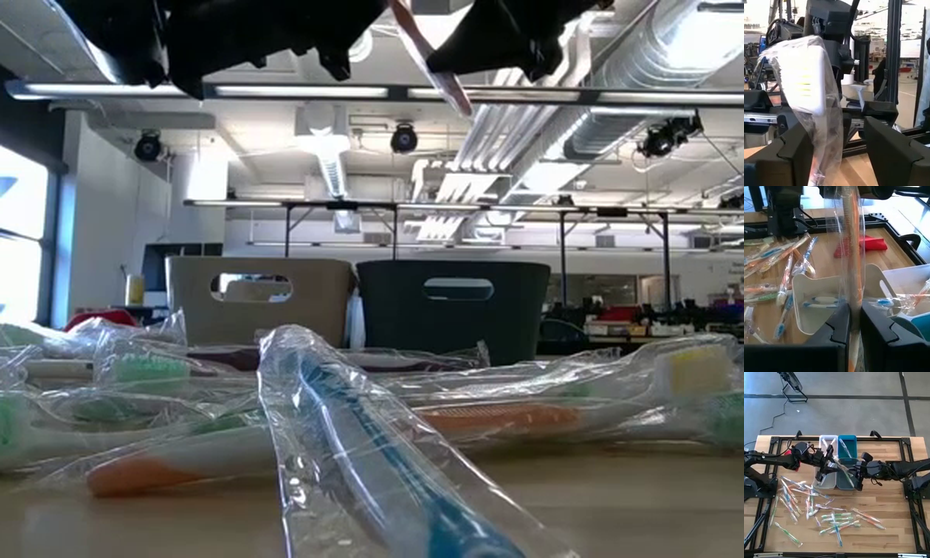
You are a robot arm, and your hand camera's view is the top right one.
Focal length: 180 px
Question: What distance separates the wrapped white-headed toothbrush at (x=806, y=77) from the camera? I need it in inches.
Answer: Approximately 2.8 inches

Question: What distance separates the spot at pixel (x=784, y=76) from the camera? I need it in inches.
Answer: Approximately 2.8 inches

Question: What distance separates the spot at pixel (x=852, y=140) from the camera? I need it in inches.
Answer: Approximately 27.5 inches

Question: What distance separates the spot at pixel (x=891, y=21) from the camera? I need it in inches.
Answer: Approximately 23.4 inches

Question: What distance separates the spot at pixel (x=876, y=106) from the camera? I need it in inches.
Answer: Approximately 8.1 inches

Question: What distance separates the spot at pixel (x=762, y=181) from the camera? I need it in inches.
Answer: Approximately 1.4 inches

